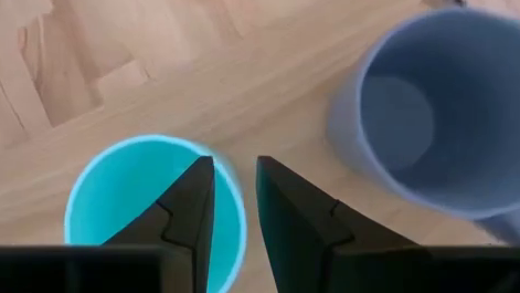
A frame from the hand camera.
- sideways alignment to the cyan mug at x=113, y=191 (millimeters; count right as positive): -63
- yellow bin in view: NO
